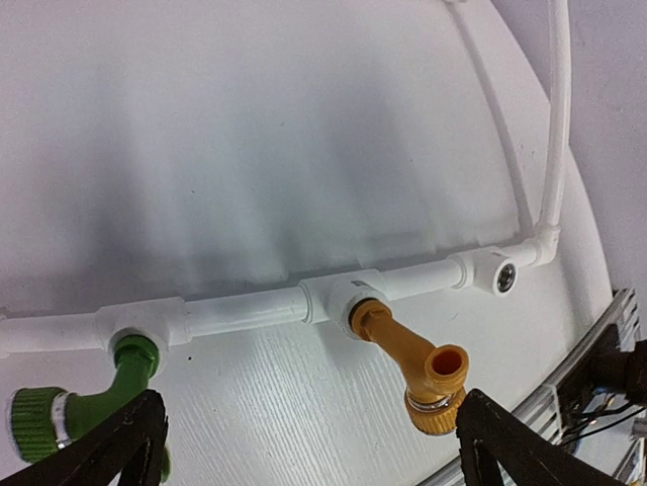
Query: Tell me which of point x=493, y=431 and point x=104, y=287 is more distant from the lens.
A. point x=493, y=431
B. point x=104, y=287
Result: B
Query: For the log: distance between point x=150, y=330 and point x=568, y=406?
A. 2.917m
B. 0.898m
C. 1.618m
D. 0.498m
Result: D
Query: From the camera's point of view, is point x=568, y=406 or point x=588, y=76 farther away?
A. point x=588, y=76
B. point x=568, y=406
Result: A
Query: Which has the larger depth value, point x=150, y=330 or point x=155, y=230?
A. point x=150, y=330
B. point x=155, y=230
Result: B
